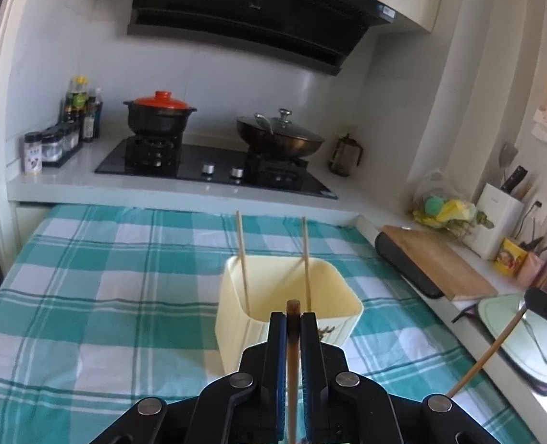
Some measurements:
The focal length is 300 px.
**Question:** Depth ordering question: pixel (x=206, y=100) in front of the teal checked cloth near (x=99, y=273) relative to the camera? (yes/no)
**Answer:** No.

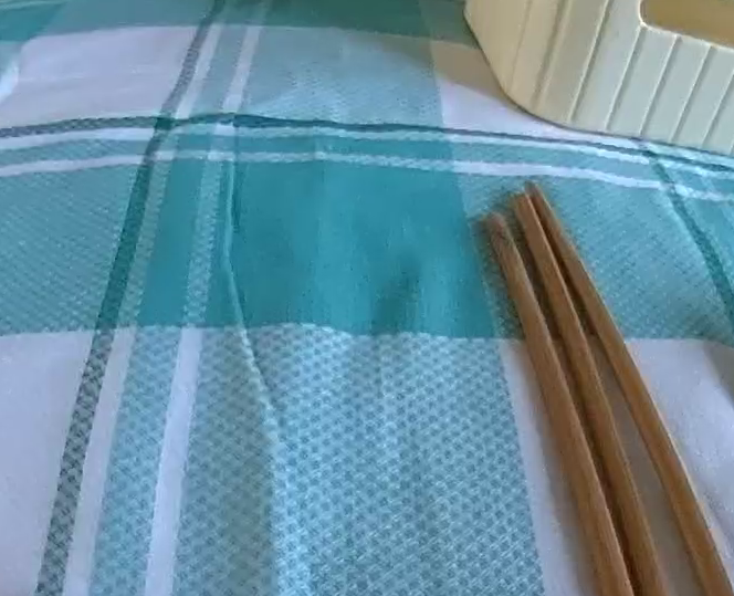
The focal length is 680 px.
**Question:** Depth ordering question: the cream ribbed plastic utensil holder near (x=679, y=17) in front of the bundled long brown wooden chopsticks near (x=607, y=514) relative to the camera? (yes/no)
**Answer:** No.

